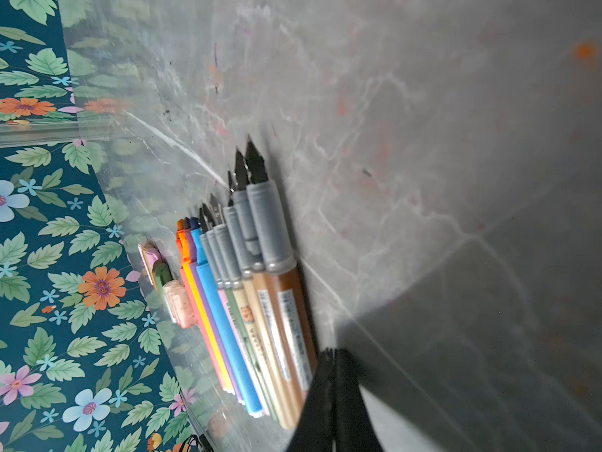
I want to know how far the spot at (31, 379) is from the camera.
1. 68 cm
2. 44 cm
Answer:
1. 68 cm
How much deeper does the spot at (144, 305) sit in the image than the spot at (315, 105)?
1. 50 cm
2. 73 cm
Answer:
2. 73 cm
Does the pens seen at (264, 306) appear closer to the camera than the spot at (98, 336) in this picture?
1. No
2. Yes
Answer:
2. Yes
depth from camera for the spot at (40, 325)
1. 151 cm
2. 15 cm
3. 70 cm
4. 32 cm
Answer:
3. 70 cm
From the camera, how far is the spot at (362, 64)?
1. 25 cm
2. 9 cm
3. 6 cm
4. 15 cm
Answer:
3. 6 cm
